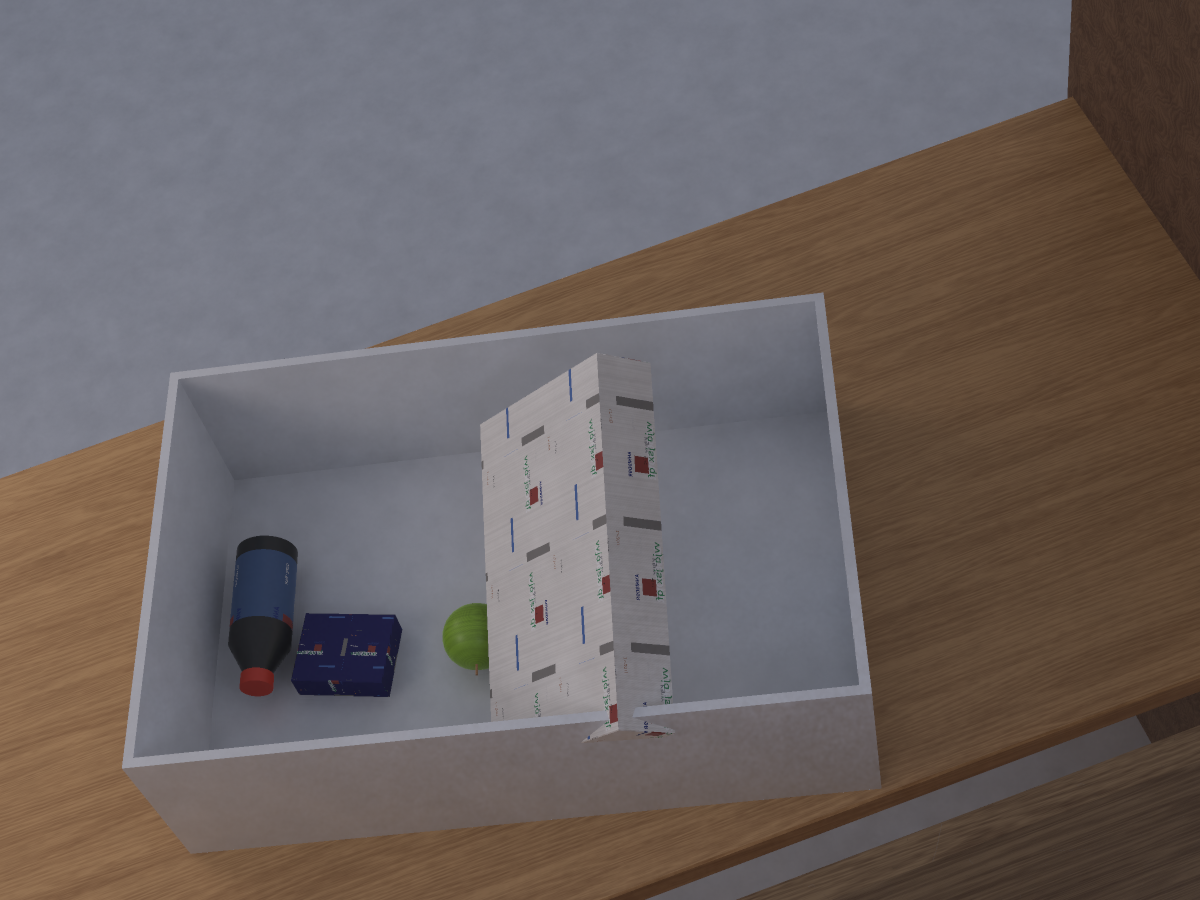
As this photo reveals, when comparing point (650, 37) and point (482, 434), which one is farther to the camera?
point (650, 37)

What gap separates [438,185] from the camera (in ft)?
11.252

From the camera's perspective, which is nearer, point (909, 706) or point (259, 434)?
point (909, 706)

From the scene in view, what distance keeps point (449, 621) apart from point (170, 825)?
0.294 m

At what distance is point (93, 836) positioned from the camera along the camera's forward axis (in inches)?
68.93

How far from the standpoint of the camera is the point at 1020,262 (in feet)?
6.403

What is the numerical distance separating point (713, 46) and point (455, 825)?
212.3 cm

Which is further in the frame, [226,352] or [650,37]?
[650,37]

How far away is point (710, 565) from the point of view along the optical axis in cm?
180.6

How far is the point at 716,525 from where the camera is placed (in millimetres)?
1829

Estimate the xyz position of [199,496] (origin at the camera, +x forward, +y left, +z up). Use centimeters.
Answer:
(183.5, 37.1, -4.3)

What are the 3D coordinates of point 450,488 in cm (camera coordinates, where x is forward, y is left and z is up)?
(190.1, 14.3, -3.7)

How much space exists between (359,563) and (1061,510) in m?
0.650

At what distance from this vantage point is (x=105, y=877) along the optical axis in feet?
5.662

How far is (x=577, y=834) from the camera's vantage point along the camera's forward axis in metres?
1.678

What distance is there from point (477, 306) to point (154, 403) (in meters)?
0.553

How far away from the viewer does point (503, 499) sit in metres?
1.729
